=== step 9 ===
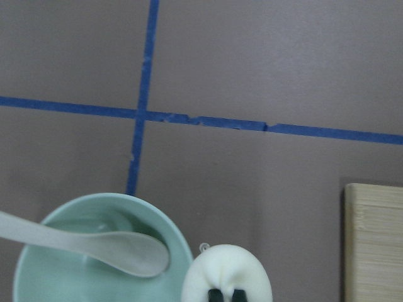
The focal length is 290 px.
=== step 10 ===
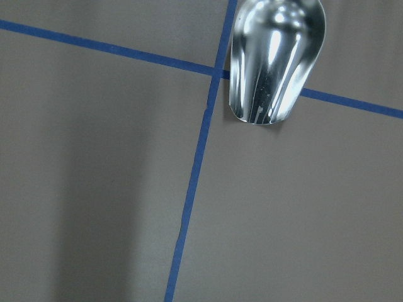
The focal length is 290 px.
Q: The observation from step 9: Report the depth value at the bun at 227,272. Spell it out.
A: Seventeen centimetres
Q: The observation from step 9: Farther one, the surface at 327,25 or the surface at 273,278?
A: The surface at 327,25
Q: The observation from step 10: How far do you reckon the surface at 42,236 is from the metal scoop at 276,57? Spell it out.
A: Thirty-three centimetres
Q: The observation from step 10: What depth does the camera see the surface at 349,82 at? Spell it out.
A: Thirty-five centimetres
